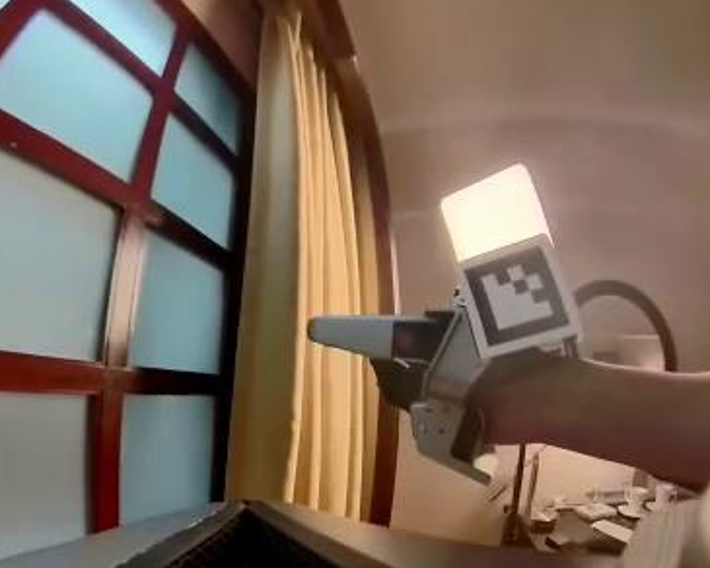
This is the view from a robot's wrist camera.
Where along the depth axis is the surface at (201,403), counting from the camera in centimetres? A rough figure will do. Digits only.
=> 43
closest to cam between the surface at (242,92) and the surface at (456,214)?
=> surface at (242,92)
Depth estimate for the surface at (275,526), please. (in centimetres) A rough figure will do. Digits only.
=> 7
